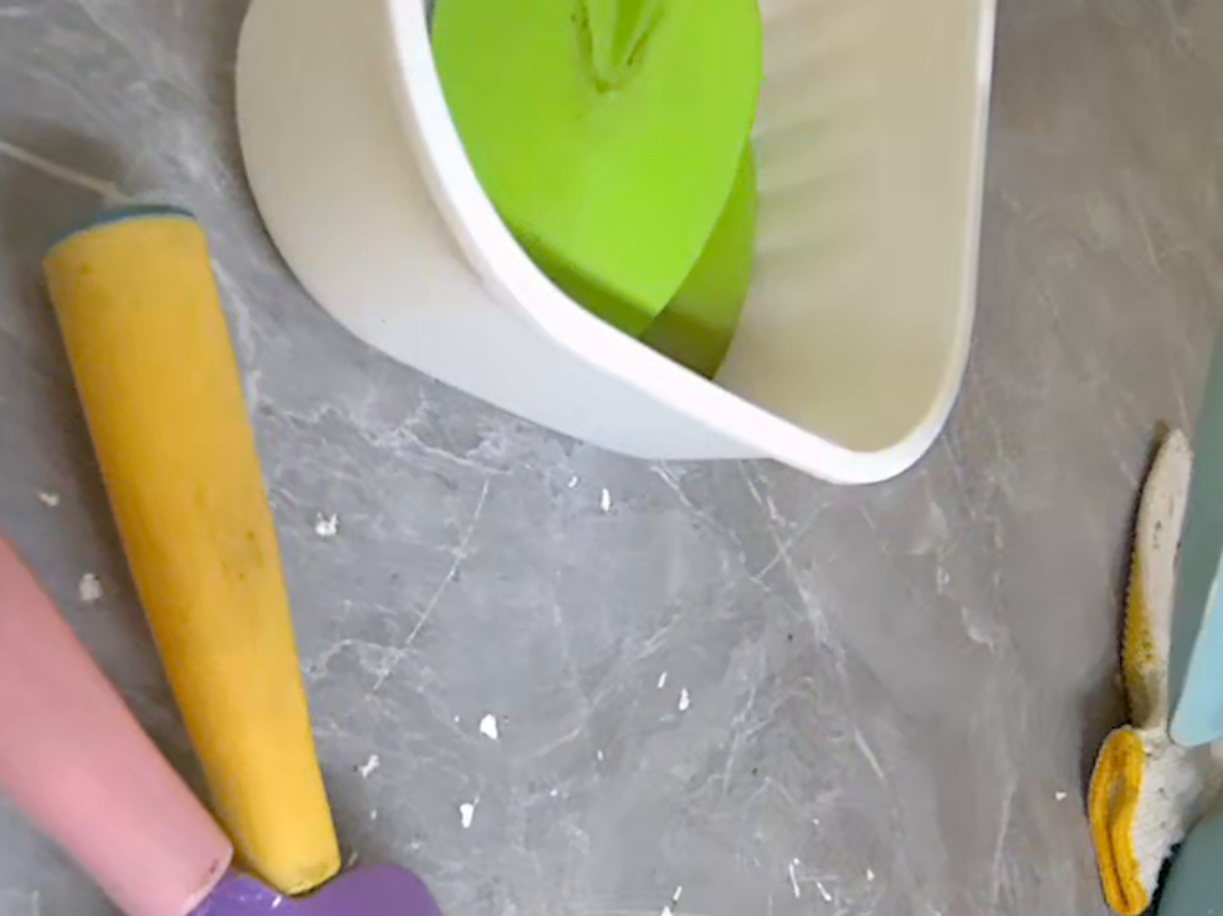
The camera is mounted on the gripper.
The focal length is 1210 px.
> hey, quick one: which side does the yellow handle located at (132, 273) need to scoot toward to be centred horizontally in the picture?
Right.
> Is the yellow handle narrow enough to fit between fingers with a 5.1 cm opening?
Yes.
